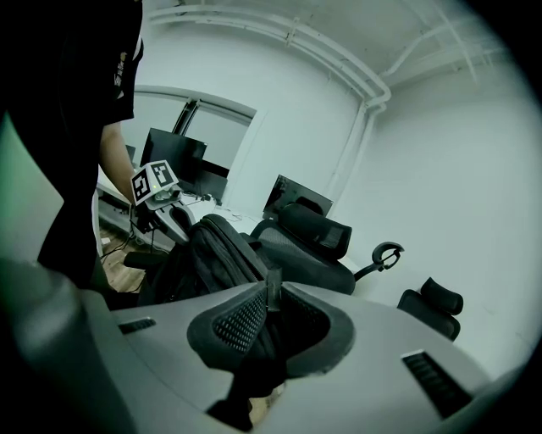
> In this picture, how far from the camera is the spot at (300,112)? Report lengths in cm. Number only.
120.2
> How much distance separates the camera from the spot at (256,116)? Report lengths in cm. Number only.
113.0
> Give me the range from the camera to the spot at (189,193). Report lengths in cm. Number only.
108.8
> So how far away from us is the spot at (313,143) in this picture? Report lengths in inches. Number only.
52.5
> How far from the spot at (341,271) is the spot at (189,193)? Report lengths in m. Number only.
1.319
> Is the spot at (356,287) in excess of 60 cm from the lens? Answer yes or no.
yes
